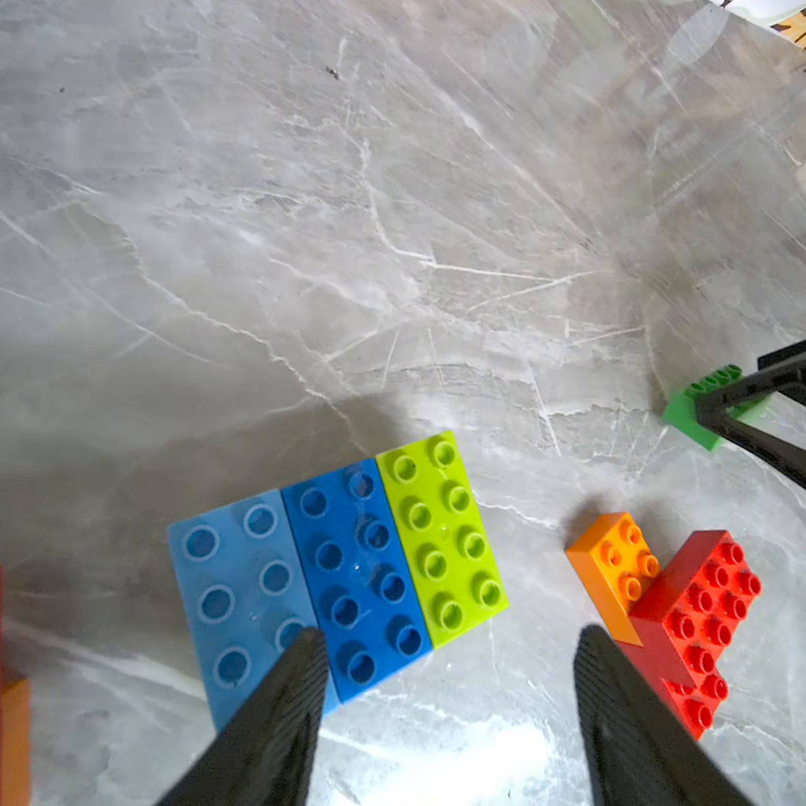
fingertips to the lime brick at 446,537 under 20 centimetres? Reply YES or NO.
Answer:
YES
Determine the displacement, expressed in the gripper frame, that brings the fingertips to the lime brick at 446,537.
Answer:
left by 0.1 centimetres, down by 2.6 centimetres, forward by 6.0 centimetres
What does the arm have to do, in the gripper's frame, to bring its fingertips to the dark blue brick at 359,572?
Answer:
left by 2.9 centimetres, down by 2.4 centimetres, forward by 4.3 centimetres
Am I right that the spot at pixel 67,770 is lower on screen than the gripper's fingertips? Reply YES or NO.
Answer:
YES
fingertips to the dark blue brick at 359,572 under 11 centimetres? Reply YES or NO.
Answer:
YES
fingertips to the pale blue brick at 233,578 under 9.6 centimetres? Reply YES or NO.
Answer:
YES
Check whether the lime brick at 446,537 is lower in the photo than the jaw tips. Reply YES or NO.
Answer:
NO
